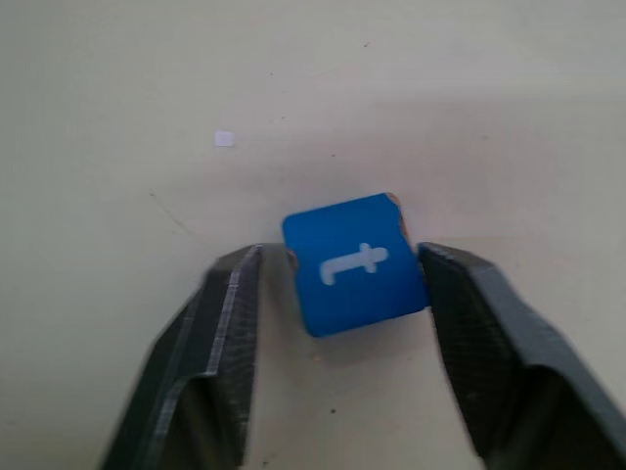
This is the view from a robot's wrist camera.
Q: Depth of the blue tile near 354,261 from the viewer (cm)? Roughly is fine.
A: 10 cm
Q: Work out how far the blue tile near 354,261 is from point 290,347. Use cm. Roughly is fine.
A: 3 cm
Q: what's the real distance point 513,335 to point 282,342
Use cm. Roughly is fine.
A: 6 cm
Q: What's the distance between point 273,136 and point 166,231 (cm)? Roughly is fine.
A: 4 cm
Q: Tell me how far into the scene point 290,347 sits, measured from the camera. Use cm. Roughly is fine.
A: 10 cm
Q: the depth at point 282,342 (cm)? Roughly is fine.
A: 10 cm
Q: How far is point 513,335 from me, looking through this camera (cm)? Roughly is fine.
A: 6 cm
